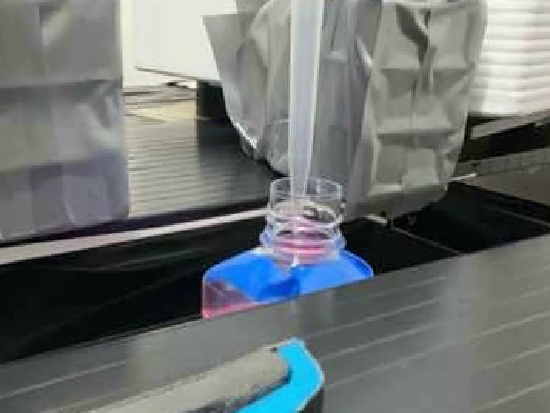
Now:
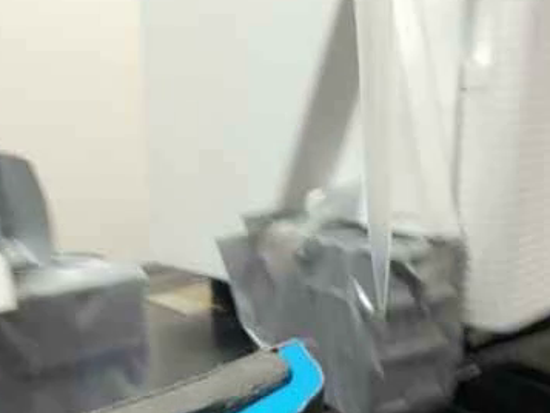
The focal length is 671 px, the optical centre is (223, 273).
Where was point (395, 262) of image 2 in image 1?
[404, 15]
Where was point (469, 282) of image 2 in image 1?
[481, 66]
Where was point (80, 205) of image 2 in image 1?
hidden
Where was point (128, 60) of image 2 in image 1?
out of view
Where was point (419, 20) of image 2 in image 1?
out of view
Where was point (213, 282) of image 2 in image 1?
[199, 90]
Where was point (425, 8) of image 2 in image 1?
out of view
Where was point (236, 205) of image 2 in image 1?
out of view
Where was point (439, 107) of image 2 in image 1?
out of view
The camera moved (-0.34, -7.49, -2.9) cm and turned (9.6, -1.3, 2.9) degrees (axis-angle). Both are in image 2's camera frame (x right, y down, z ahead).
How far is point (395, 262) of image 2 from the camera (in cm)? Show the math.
Match in image 1: (404, 15)
Lens distortion: small
Without the rotation = (404, 15) rotated by (-9.6, 1.3, -2.9) degrees = (401, 128)
Parallax in y = 128 - 262 = -134 px
Pixels from centre = 128 - 273 = -145 px
Depth = (focal length * move down - pixels from centre * move ahead) / parallax = (671 * (-7.49) - (-145) * (-2.9)) / (-134) = (-5025.79 - 420.5) / (-134) = -5446.29 / (-134) = 40.6 cm
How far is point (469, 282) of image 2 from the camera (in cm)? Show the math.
Match in image 1: (481, 66)
Lens distortion: small
Without the rotation = (481, 66) rotated by (-9.6, 1.3, -2.9) degrees = (481, 170)
Parallax in y = 170 - 282 = -112 px
Pixels from centre = 170 - 273 = -103 px
Depth = (focal length * move down - pixels from centre * move ahead) / parallax = (671 * (-7.49) - (-103) * (-2.9)) / (-112) = (-5025.79 - 298.7) / (-112) = -5324.49 / (-112) = 47.5 cm
